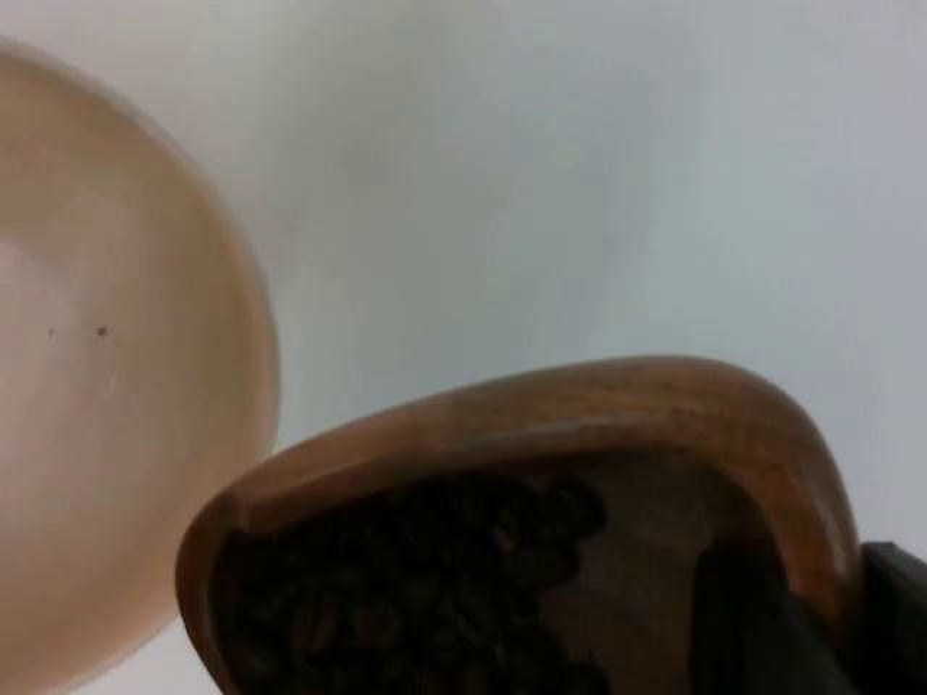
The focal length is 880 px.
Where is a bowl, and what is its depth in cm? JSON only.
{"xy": [139, 355], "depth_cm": 30.1}
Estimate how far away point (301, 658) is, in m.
0.137
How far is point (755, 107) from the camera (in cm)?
36.4
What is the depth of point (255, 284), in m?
0.312
